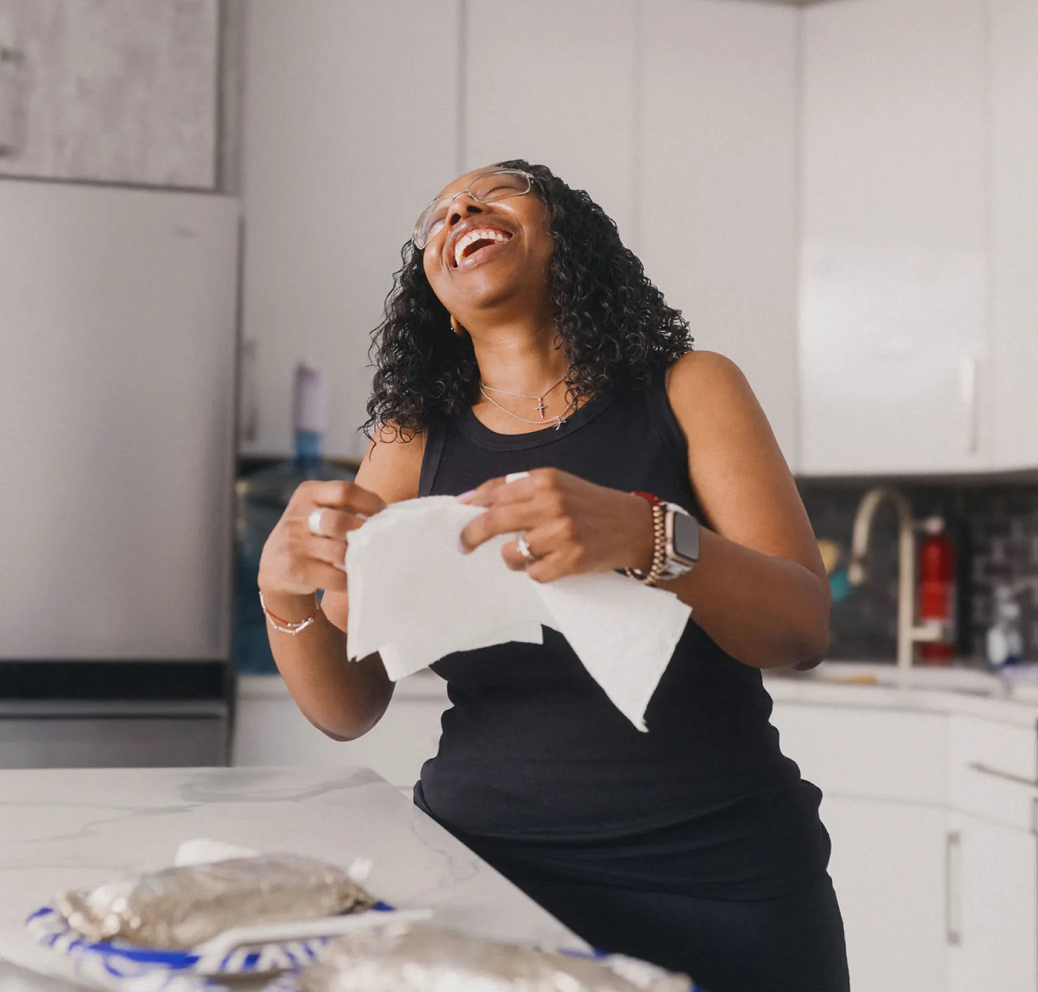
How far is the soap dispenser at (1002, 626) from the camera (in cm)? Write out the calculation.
Endpoints: (1003, 584), (1003, 667)
True size ≈ 19.0 cm
Size in the image = 667 − 584 = 83 px
Focal length ≈ 1130 px
Distance = focal length × true size ÷ size in the image = 1130 × 19.0 ÷ 83 = 258.7 cm
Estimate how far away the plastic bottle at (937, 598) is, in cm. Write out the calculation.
Endpoints: (937, 515), (936, 664)
True size ≈ 35.9 cm
Size in the image = √((937 − 936)² + (664 − 515)²) = 149 px
Distance = focal length × true size ÷ size in the image = 1130 × 35.9 ÷ 149 = 272.3 cm
